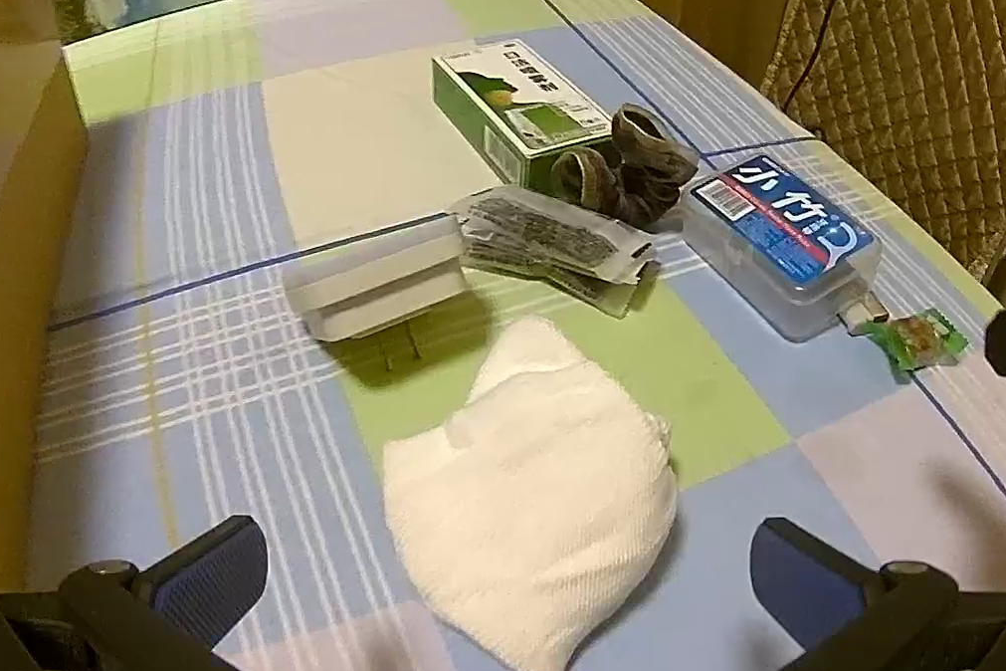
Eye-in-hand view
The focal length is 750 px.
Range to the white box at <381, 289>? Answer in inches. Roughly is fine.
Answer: 10
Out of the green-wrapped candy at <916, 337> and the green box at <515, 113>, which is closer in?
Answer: green-wrapped candy
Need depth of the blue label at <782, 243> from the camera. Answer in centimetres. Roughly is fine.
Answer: 30
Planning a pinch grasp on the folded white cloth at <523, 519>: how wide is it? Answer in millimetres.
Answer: 79
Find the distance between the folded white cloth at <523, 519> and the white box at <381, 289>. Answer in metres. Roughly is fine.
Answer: 0.10
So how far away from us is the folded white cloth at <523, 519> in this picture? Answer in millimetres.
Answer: 211
